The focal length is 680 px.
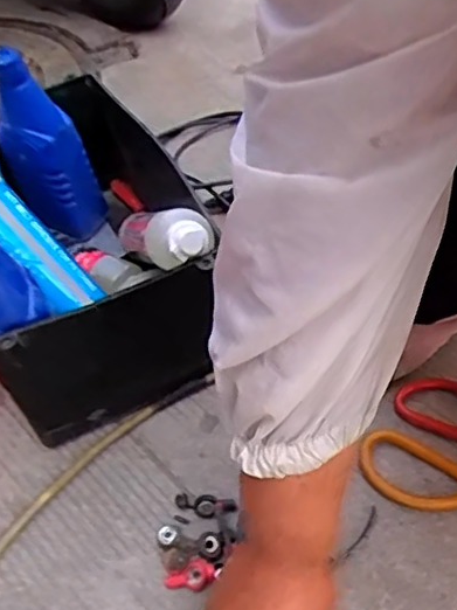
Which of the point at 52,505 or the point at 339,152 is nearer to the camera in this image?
the point at 339,152

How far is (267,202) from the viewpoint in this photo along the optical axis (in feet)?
0.93

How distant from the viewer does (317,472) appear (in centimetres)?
33.4

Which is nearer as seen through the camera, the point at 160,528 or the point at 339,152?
the point at 339,152

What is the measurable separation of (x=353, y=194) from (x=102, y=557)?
0.35 metres

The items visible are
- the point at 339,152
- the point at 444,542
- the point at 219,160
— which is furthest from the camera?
the point at 219,160

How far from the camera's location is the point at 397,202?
277 millimetres

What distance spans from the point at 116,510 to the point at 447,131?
0.38 meters

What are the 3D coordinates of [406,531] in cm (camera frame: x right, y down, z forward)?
(12.9, 16.5, 47.1)

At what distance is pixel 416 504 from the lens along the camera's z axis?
0.48m

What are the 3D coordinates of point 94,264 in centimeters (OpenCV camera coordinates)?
(-12.1, -3.5, 64.3)

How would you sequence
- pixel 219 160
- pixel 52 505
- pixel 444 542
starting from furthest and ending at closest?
pixel 219 160
pixel 52 505
pixel 444 542

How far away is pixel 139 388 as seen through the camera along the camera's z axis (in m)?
0.56

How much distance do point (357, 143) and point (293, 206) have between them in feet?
0.11

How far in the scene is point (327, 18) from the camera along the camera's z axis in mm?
243

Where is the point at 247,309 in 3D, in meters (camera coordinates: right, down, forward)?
(0.009, 0.002, 0.309)

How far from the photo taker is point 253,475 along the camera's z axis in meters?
0.34

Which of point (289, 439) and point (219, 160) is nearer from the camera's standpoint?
point (289, 439)

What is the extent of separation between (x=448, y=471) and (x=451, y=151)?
302 millimetres

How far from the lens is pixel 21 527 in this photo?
1.710 feet

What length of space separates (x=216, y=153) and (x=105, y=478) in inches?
16.16

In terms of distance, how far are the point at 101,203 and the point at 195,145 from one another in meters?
0.16

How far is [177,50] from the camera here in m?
1.01
